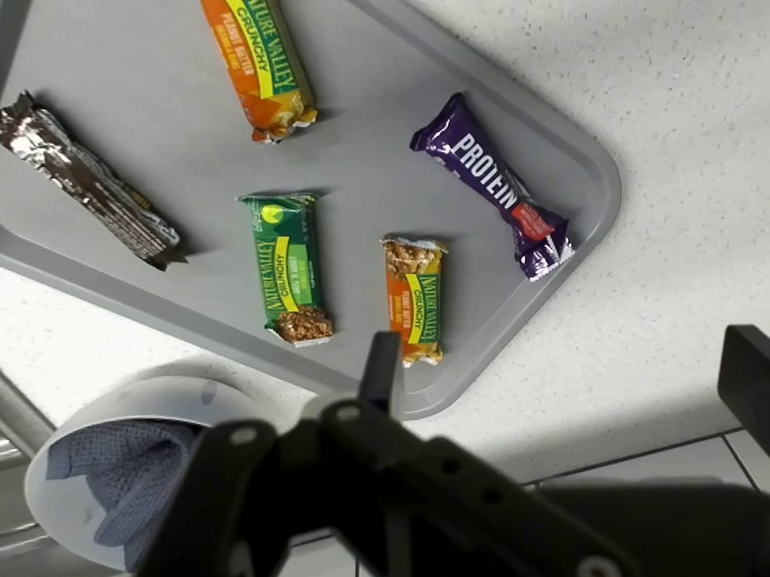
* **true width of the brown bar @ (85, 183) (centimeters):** 3.0
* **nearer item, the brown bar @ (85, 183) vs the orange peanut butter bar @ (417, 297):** brown bar
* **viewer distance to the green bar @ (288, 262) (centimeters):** 43.2
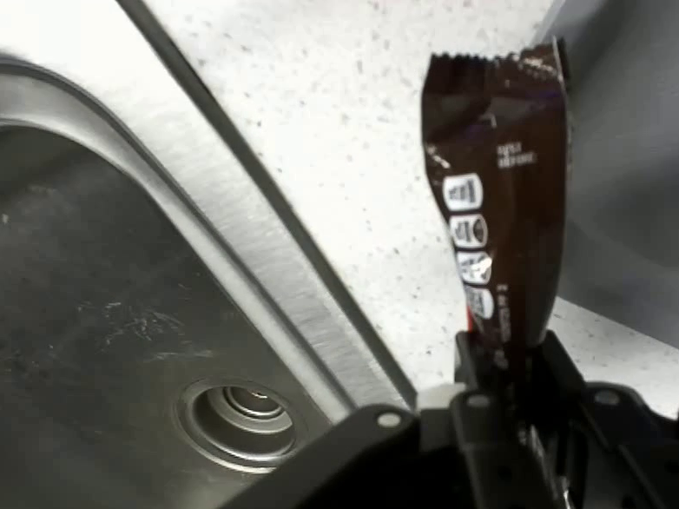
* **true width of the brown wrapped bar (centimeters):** 2.6
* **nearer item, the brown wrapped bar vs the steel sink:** brown wrapped bar
